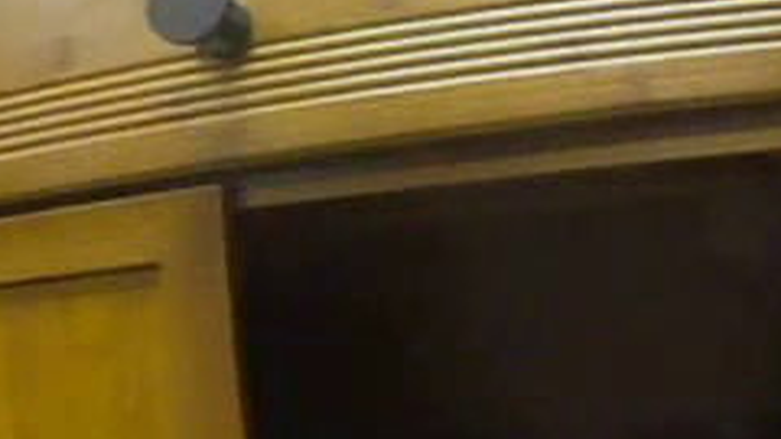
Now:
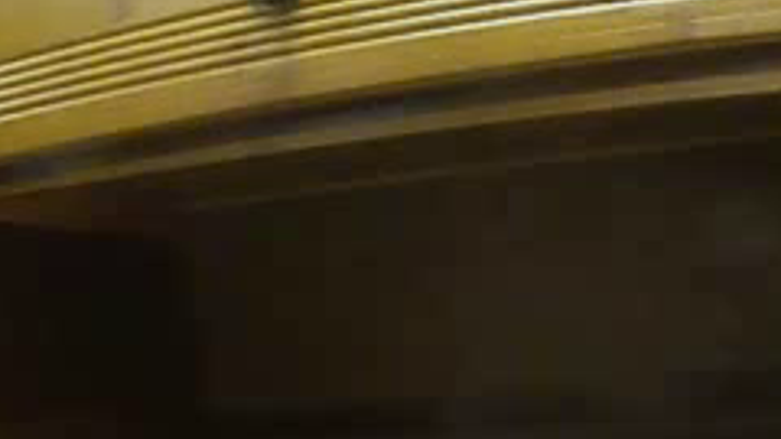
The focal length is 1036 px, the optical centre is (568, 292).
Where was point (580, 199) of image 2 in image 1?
[516, 247]
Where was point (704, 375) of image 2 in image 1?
[641, 423]
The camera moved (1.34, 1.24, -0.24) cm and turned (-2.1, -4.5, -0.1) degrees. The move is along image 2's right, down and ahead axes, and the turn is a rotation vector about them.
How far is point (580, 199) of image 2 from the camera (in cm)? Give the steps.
Same point in image 1: (516, 247)
Lens distortion: too large to triangulate
Estimated depth ≈ 79.3 cm
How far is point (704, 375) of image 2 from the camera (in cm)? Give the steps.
Same point in image 1: (641, 423)
Lens distortion: too large to triangulate
Estimated depth ≈ 77.9 cm
